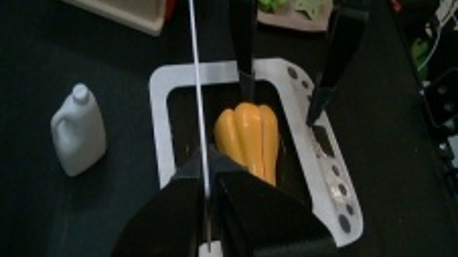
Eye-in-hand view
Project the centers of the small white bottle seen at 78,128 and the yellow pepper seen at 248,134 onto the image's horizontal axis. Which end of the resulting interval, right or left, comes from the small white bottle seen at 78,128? left
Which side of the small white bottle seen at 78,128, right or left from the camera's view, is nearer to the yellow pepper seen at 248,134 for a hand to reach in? right
